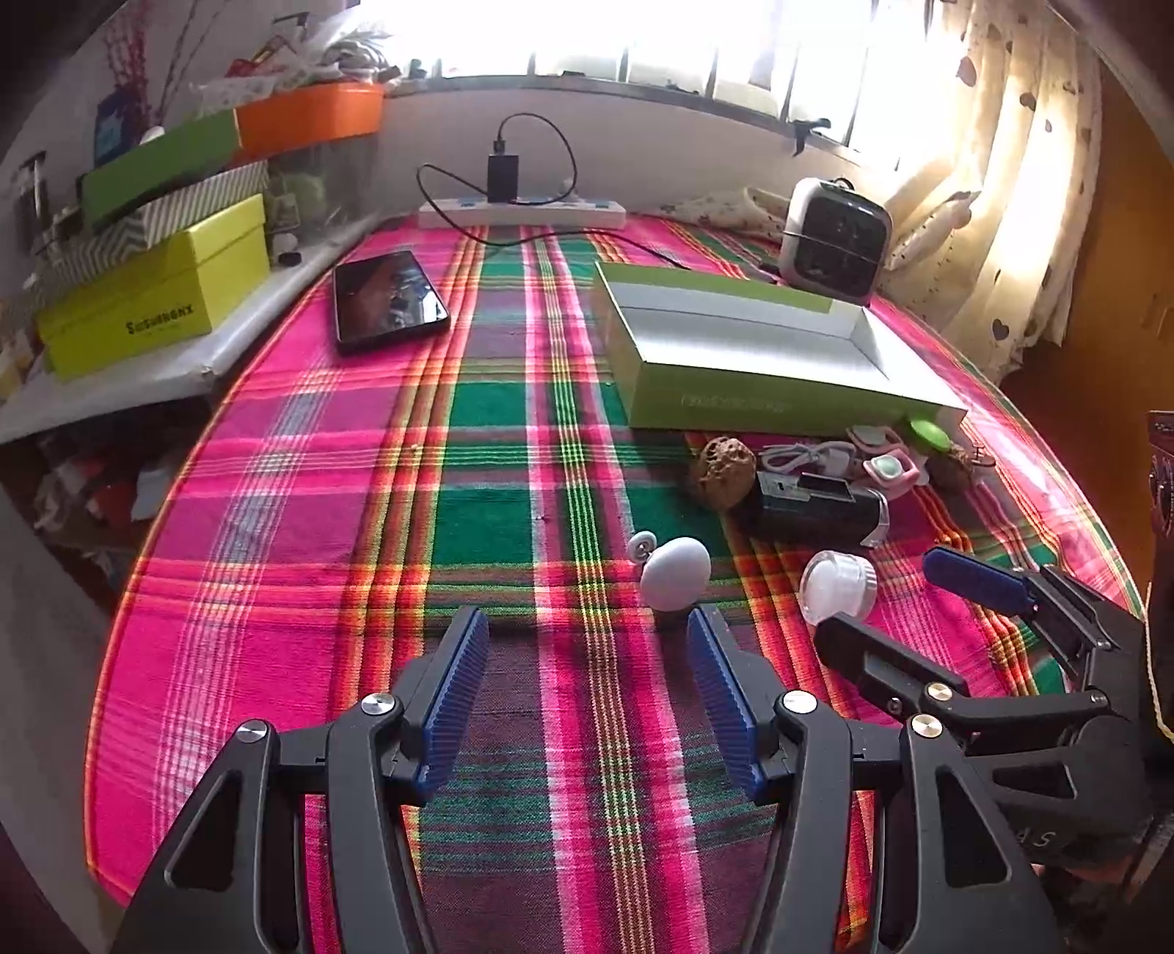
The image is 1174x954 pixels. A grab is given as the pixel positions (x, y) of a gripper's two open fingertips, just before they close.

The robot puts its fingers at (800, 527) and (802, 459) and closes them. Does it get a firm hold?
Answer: No

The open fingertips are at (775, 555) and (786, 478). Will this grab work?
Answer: Yes

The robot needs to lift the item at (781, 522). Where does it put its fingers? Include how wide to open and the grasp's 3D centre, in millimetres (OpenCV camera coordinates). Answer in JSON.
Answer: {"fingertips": [[696, 537], [698, 445]], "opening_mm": 54, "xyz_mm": [45, -5, 180]}

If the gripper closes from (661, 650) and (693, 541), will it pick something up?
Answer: Yes

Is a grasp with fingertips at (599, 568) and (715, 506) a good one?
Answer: No

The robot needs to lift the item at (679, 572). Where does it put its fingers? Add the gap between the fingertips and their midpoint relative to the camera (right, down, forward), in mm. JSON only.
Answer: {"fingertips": [[594, 589], [738, 586]], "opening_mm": 51, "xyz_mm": [28, 30, 148]}

